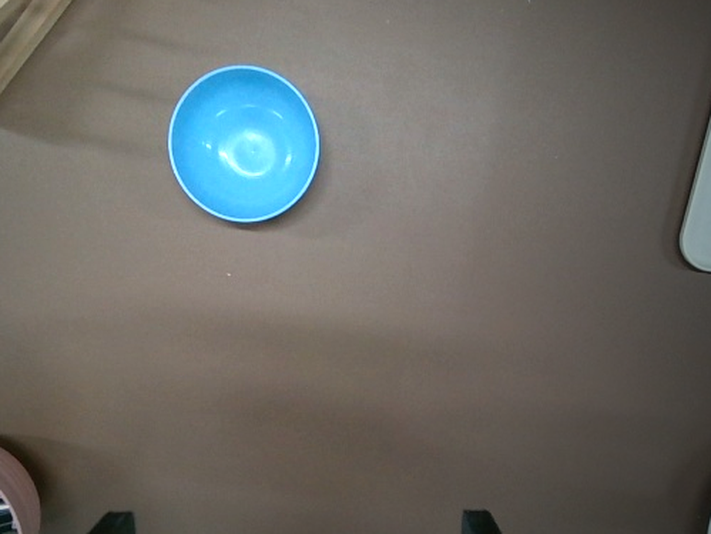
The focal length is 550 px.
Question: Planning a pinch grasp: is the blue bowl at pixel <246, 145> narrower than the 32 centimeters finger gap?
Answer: Yes

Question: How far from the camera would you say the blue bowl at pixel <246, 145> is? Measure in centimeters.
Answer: 52.4 centimeters

